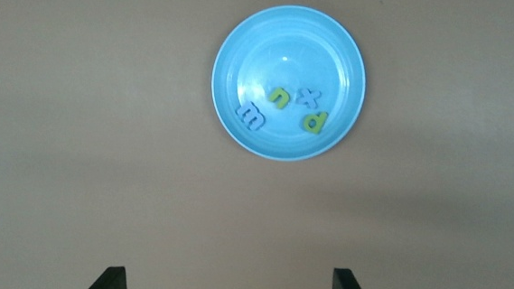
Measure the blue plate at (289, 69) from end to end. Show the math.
Real size: about 19.9 cm
Edge pixels: (289, 5), (289, 160)
Size in pixels = 160 - 5 = 155 px
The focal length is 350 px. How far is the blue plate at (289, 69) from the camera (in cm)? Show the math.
Distance = focal length * real size / size in pixels = 350 * 19.9 / 155 = 44.9 cm
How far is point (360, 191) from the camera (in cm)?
48.8
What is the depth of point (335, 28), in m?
0.44
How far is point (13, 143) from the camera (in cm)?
54.2
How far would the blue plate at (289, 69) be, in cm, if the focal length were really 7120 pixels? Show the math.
Distance = focal length * real size / size in pixels = 7120 * 19.9 / 155 = 914.1 cm
